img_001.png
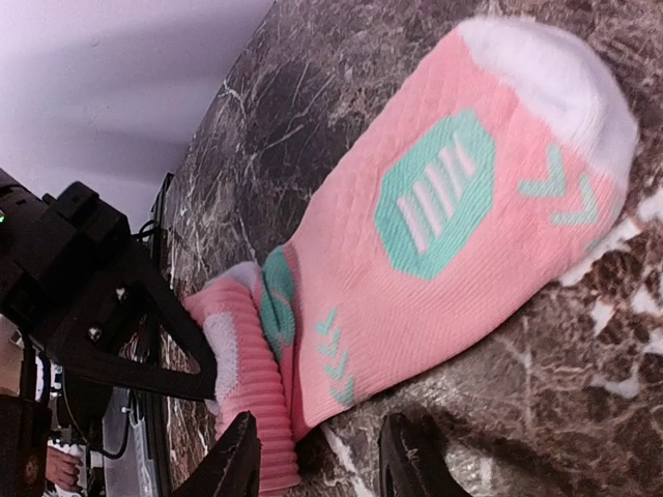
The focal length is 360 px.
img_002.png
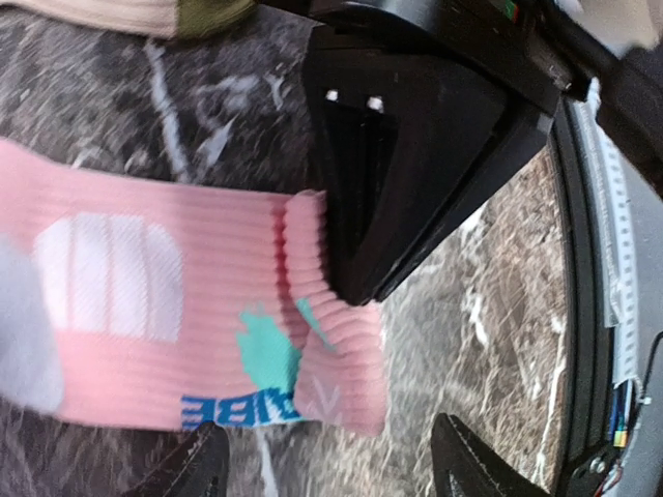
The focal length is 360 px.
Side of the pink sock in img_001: right.
